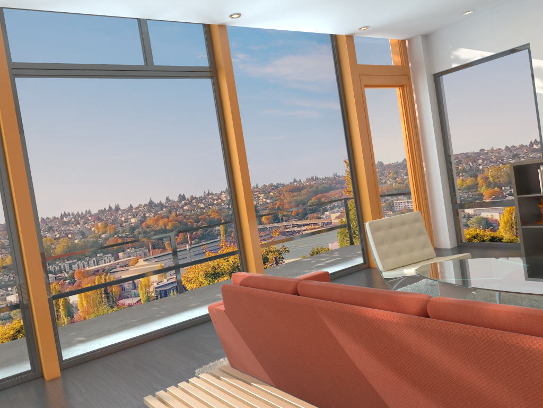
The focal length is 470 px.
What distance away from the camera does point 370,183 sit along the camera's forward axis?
637 centimetres

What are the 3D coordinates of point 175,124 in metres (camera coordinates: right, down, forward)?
(-1.02, -0.80, 4.98)

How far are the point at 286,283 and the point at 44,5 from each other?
331 centimetres

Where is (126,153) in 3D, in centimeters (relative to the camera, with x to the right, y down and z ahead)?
(-144, -46, 466)

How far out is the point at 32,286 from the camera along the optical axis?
3934 mm

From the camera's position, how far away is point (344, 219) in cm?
632

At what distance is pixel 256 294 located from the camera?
8.17 ft

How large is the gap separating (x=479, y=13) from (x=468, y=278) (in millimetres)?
4344

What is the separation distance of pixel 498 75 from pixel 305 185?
9.71ft

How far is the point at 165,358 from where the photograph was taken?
4063 mm

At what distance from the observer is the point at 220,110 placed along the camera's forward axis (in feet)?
17.3

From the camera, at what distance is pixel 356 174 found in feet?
21.2

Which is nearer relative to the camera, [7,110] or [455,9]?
[7,110]

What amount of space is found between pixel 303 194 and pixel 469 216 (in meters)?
2.67

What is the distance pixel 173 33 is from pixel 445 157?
4285 millimetres

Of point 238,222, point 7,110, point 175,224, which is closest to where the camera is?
point 7,110

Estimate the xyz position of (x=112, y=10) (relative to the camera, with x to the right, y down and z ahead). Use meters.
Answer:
(-1.47, -1.74, 4.33)

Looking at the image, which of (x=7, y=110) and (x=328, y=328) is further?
(x=7, y=110)

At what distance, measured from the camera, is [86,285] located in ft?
14.3

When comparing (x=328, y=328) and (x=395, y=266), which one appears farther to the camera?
(x=395, y=266)

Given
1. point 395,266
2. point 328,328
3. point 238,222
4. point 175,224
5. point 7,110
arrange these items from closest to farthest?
point 328,328, point 7,110, point 395,266, point 175,224, point 238,222

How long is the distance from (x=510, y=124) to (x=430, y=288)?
280 cm

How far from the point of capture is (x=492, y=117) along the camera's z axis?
6357 millimetres
